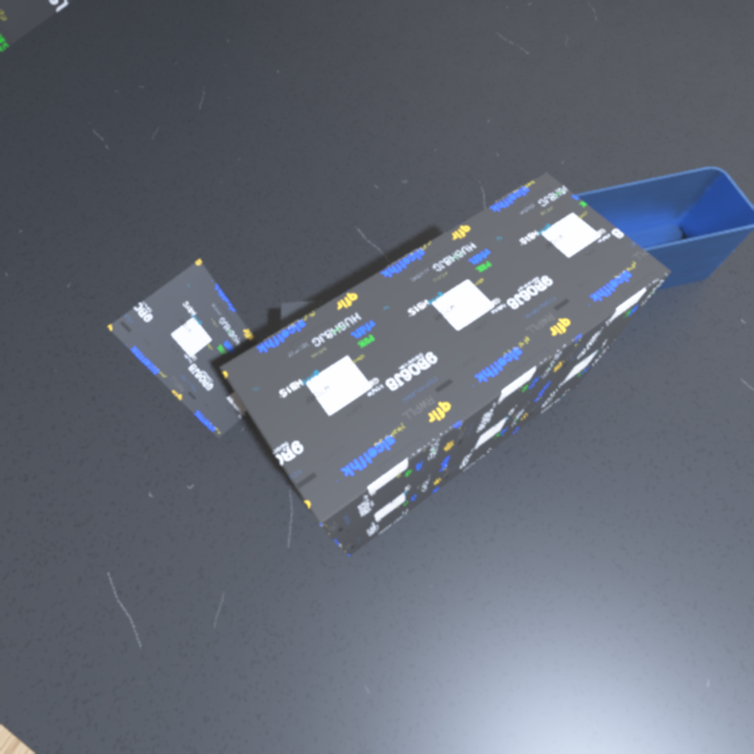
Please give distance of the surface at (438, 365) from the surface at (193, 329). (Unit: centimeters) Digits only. 18.6
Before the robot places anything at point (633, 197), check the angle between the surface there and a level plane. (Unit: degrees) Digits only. 90
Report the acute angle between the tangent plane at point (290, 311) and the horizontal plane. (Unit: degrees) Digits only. 0
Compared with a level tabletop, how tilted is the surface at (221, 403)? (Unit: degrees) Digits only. 70
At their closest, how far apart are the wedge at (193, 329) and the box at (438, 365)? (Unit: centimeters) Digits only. 4.6
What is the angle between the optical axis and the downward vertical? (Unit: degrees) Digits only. 26
